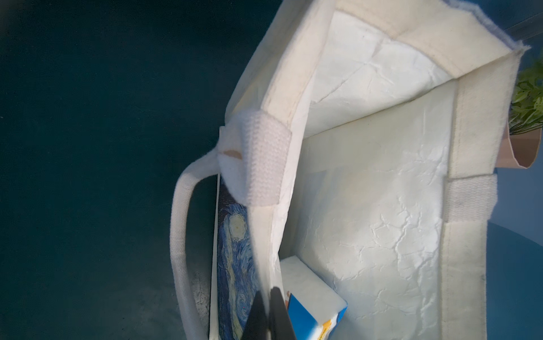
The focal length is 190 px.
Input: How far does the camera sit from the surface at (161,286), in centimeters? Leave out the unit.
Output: 29.8
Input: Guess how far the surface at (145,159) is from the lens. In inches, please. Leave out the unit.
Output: 11.3
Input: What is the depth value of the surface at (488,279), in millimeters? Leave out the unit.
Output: 163
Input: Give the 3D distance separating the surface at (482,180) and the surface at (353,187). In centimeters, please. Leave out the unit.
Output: 10.7
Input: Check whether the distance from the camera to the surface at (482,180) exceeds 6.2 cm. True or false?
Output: True.
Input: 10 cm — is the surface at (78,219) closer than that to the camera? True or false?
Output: False.
